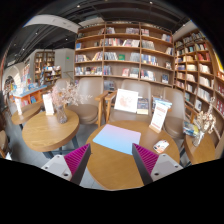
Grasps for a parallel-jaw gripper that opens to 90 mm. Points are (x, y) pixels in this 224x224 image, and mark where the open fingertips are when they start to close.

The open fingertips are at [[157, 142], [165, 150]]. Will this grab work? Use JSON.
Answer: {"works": true}

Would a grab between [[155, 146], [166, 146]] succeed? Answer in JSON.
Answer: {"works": false, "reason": "too_narrow"}

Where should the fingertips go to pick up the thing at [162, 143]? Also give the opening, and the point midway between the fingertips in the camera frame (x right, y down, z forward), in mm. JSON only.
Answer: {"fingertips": [[156, 142], [165, 151]], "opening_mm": 89, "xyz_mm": [301, 215, 444]}

